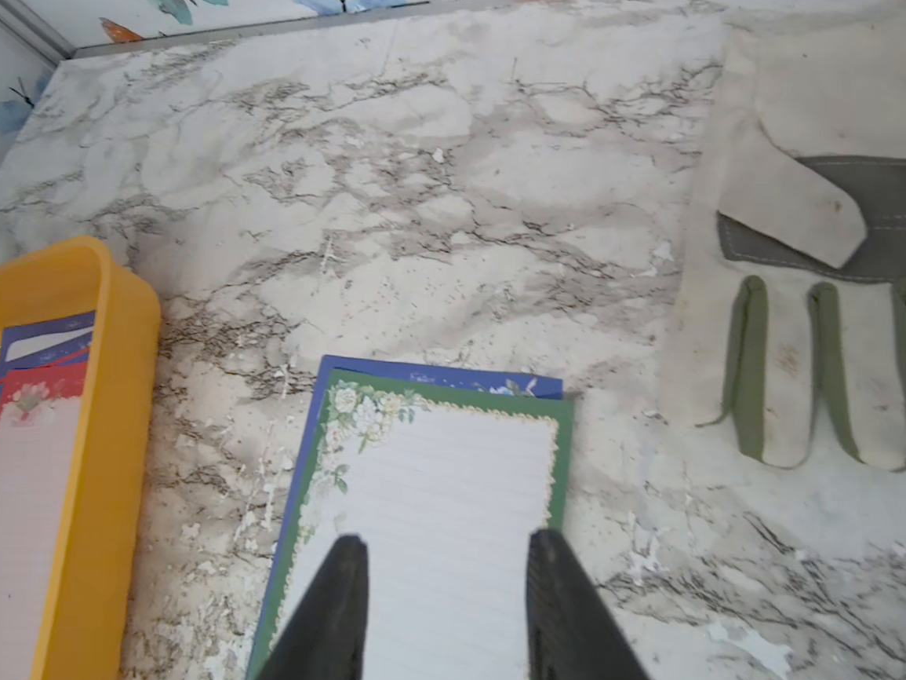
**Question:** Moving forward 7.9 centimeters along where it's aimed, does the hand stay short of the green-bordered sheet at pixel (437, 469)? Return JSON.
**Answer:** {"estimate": true}

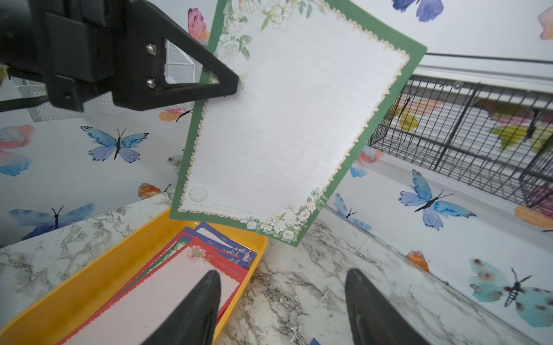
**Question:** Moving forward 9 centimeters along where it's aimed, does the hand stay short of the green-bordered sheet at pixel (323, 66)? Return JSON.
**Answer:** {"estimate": true}

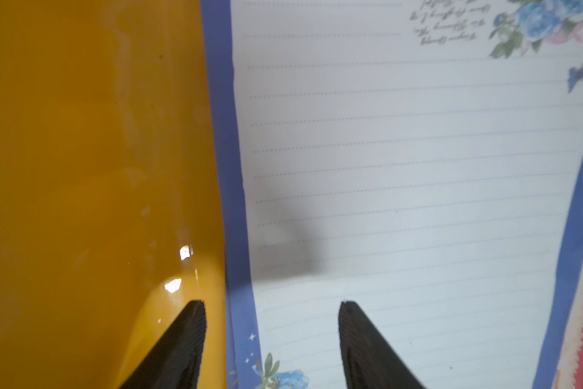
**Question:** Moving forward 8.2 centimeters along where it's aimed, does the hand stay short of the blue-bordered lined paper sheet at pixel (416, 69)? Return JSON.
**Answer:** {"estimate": false}

